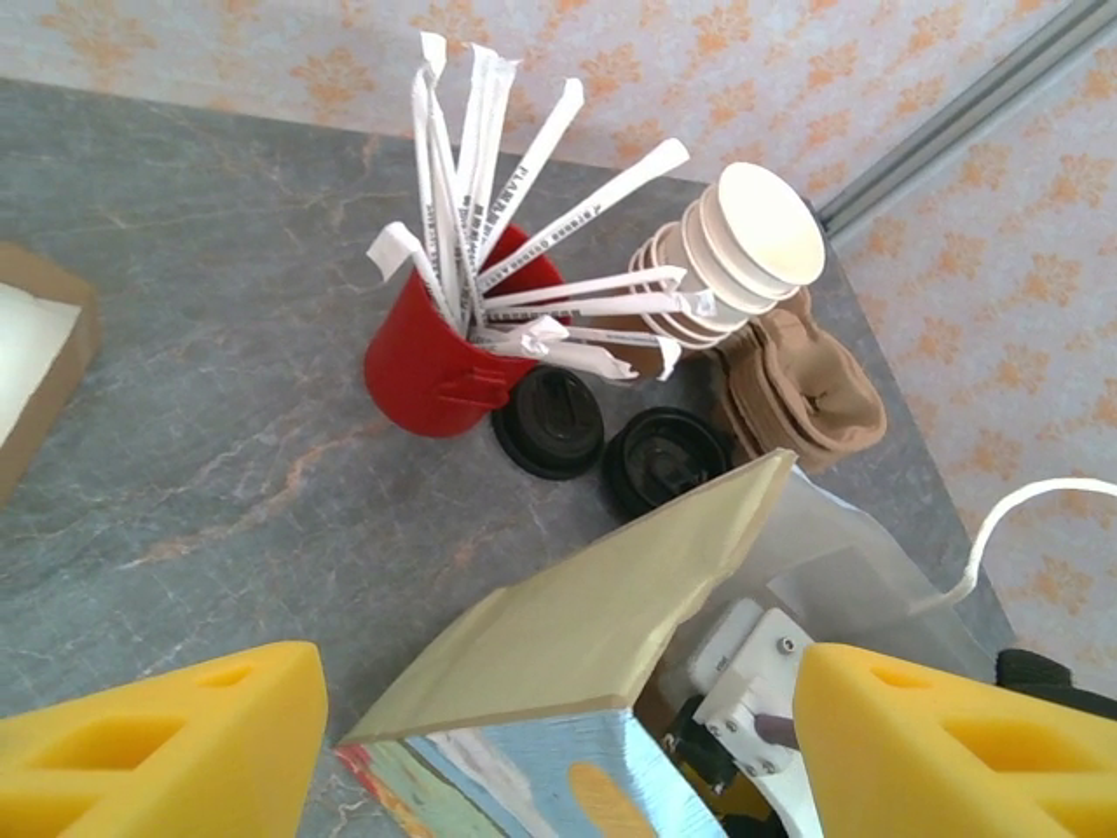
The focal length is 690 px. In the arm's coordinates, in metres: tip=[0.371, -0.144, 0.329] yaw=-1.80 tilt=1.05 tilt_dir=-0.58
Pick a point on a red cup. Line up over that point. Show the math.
Red cup: at (431, 383)
Spot straight below the gripper: (238, 757)
Offset right in the image ≈ 0.057 m
Offset up in the image ≈ 0.195 m
Image right, in the arm's axes = (cos(yaw), sin(yaw)) = (cos(-1.80), sin(-1.80)) = (-0.227, -0.974)
Image up, in the arm's axes = (-sin(yaw), cos(yaw)) = (0.974, -0.227)
Move = offset right * image right + offset up * image up = 0.057 * (-0.227, -0.974) + 0.195 * (0.974, -0.227) = (0.177, -0.100) m
New position = tip + move = (0.371, -0.144) + (0.177, -0.100) = (0.548, -0.244) m
Distance to move = sqrt(0.177^2 + (-0.100)^2) = 0.203 m
Lined up to begin with (within 0.02 m)? 0.203 >= 0.02, so no
